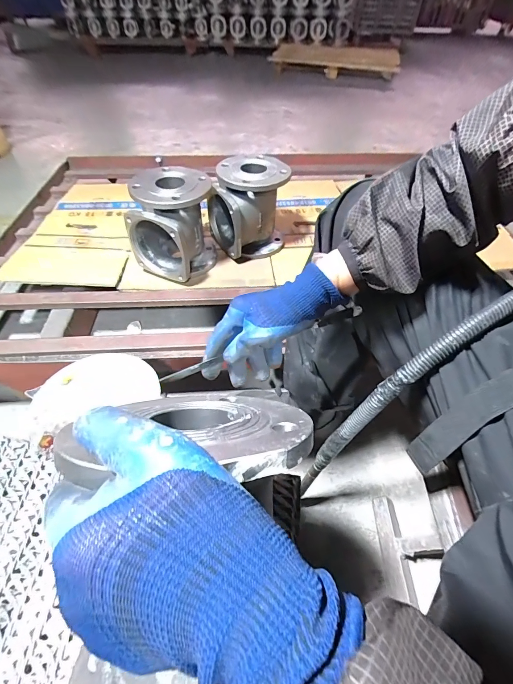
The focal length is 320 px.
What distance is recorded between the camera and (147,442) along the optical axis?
146 mm

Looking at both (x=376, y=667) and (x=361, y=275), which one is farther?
(x=361, y=275)

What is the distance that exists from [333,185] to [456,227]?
3.660ft

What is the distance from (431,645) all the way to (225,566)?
0.247ft

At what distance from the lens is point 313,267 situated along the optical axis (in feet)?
1.122

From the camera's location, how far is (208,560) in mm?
116

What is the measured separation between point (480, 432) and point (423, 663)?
246mm

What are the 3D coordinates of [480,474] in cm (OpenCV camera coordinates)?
(20.3, 12.0, 29.3)

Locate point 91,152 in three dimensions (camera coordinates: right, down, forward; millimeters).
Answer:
(-929, -1067, 1819)

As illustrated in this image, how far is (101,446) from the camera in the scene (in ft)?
0.520

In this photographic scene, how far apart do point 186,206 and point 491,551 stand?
2.343 feet

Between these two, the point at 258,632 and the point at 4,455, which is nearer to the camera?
the point at 258,632

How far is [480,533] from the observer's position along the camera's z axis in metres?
0.274

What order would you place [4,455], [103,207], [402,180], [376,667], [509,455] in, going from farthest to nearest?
[103,207] > [4,455] > [402,180] > [509,455] > [376,667]

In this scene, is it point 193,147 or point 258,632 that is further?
point 193,147

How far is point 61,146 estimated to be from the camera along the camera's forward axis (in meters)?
1.753

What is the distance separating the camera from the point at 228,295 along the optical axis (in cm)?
78.6

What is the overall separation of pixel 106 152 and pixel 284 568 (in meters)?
2.257

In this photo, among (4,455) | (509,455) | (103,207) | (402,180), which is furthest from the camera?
(103,207)

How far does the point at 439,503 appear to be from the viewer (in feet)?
1.259

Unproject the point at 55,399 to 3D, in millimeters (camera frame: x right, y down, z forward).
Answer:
(-275, 79, 442)

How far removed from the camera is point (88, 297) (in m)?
0.749

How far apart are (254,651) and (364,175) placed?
1558mm
